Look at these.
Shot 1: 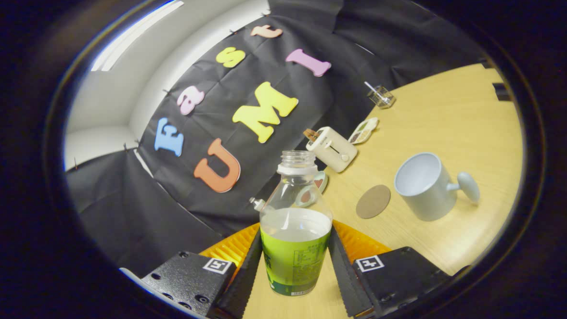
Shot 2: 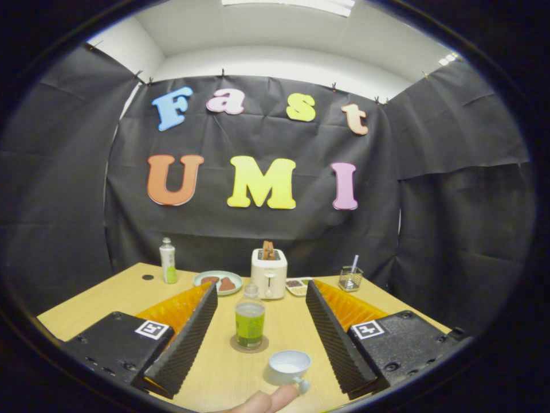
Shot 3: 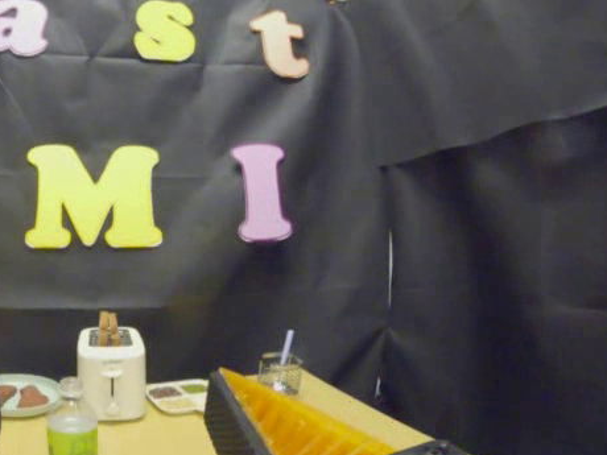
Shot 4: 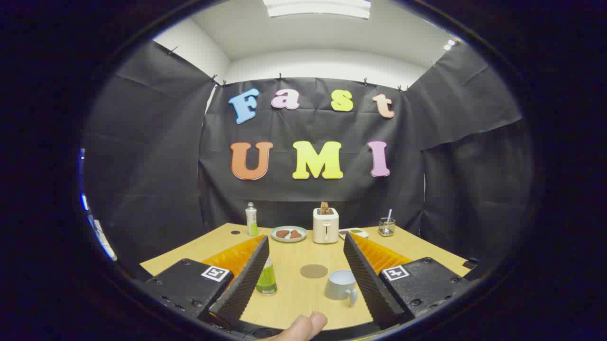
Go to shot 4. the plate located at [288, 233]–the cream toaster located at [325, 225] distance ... 0.235 m
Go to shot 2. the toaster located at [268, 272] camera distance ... 0.574 m
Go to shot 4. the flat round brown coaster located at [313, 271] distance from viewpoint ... 0.403 m
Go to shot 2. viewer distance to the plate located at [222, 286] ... 0.629 m
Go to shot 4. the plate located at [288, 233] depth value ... 0.765 m
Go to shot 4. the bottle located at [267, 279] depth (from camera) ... 0.250 m
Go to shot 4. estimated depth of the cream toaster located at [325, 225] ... 0.663 m
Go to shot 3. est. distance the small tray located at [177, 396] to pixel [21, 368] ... 0.402 m
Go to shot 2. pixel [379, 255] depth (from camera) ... 0.990 m
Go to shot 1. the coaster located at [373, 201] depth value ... 0.286 m
